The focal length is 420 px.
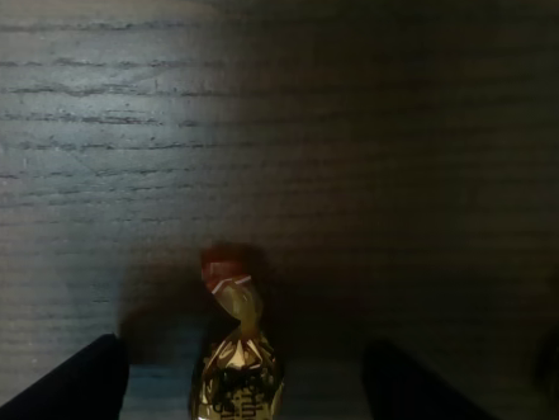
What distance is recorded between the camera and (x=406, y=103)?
0.289ft

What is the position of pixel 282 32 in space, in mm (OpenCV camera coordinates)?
(0, -35, 82)

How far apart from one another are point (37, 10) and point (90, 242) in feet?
0.16

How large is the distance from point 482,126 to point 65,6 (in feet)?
0.29

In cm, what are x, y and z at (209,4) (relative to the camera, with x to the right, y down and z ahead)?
(-1.4, -4.0, 8.0)

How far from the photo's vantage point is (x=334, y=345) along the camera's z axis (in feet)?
0.33

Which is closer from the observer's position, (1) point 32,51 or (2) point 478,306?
(1) point 32,51

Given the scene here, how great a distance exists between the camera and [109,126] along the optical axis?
8.4 centimetres

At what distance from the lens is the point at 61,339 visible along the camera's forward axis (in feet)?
0.31

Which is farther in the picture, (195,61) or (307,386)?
(307,386)

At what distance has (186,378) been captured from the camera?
9.9cm

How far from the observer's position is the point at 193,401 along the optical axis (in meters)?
0.09

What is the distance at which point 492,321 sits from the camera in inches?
4.02

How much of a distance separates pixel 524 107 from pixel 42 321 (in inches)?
4.59

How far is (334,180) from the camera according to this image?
0.297 feet

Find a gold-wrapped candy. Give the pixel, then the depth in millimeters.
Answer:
(236, 367), 86 millimeters

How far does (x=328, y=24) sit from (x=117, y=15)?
0.04 metres
